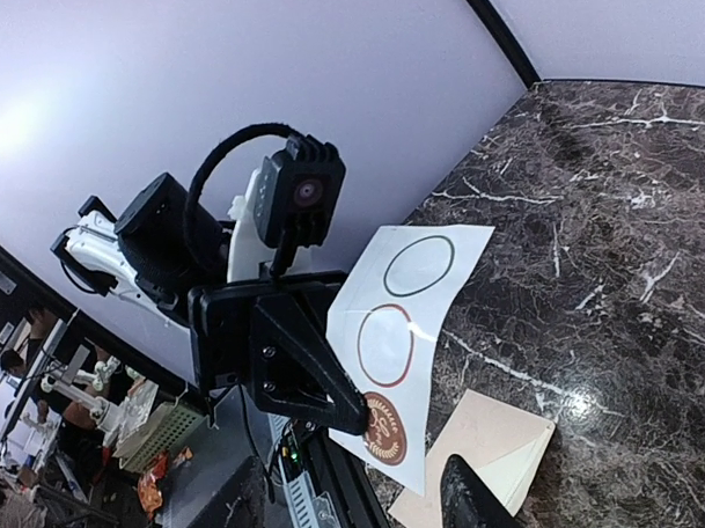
Input: Sorting items by how far they are from the camera, farthest first, does the envelope come after the small white card located at (389, 309)?
Output: no
Input: Flicking between left and right images of a stereo camera here, which would appear to jump less: the small white card located at (389, 309) or the envelope?
Output: the envelope
Input: Scanning the photo from the right edge inward, does the small white card located at (389, 309) show up later than the envelope?
Output: yes
Input: The envelope should sit in the middle of the final image. Adding canvas is not allowed, only trimming: which side, right or left?
Output: left
